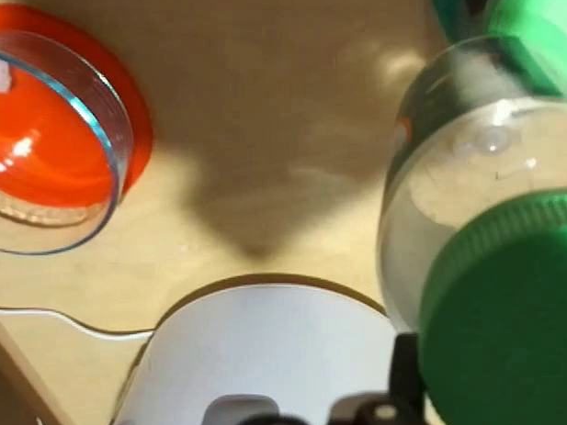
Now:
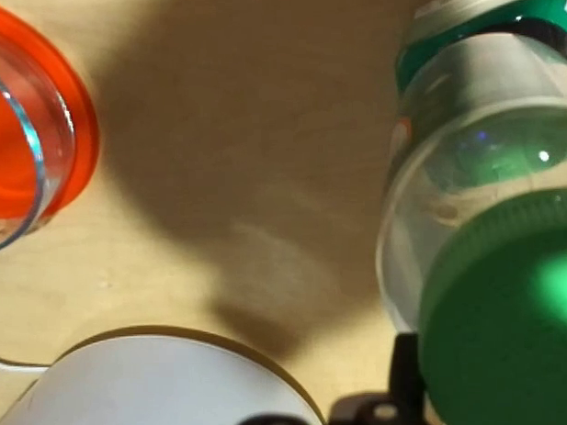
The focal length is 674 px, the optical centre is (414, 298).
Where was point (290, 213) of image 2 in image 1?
[341, 148]
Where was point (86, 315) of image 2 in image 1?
[174, 279]
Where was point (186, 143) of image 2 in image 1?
[230, 101]
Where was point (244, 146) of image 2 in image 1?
[286, 92]
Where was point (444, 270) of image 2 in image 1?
moved
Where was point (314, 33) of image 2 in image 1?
out of view
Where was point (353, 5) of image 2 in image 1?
out of view
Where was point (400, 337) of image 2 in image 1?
on the gripper
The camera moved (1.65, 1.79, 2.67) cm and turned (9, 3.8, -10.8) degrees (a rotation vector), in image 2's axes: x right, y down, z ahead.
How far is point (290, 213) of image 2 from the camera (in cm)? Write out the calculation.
Match in image 1: (341, 148)
Lens distortion: small
With the camera's turn undone = (341, 148) rotated by (-9, -3.8, 10.8) degrees = (317, 240)
Disparity in x = 317 - 290 = 27 px
Pixels from centre = 317 - 414 = -97 px
Depth = (focal length * move right - pixels from centre * move ahead) / disparity = (674 * 1.65 - (-97) * 2.67) / 27 = (1112.1 - (-258.99)) / 27 = 1371.09 / 27 = 50.8 cm
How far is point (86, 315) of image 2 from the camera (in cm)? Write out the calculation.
Match in image 1: (174, 279)
Lens distortion: small
With the camera's turn undone = (174, 279) rotated by (-9, -3.8, 10.8) degrees = (120, 335)
Disparity in x = 120 - 86 = 34 px
Pixels from centre = 120 - 414 = -294 px
Depth = (focal length * move right - pixels from centre * move ahead) / disparity = (674 * 1.65 - (-294) * 2.67) / 34 = (1112.1 - (-784.98)) / 34 = 1897.08 / 34 = 55.8 cm
